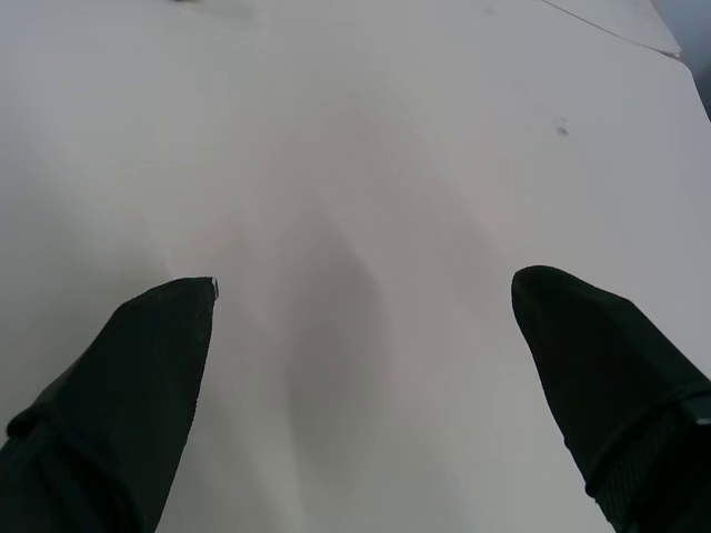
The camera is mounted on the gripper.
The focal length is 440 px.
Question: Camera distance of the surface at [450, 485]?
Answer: 11.3cm

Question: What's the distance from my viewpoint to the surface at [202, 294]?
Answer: 9.1cm

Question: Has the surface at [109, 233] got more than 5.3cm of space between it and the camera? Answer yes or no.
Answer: yes

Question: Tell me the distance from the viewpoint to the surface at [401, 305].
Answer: 15.0cm

